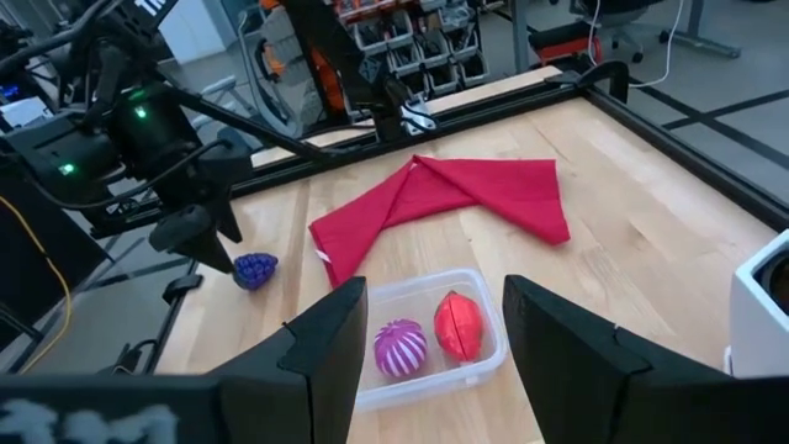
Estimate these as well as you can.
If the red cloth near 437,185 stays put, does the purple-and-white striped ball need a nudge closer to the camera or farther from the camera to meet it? Farther.
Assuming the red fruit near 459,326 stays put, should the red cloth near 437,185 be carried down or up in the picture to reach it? Down.
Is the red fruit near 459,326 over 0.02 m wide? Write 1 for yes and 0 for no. 1
